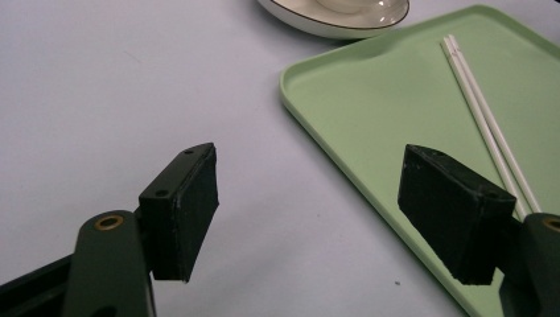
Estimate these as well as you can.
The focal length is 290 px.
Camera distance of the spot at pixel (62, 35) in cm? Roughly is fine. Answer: The camera is 23 cm from the spot at pixel (62, 35).
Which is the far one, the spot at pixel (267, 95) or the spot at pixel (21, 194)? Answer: The spot at pixel (267, 95) is further.
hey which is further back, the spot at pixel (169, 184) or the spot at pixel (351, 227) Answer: The spot at pixel (351, 227), by depth.
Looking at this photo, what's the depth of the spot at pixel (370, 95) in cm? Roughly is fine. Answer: Roughly 25 cm.
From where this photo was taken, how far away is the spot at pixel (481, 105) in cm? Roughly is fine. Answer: Maybe 28 cm.
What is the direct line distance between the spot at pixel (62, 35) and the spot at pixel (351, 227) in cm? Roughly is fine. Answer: Just about 27 cm.
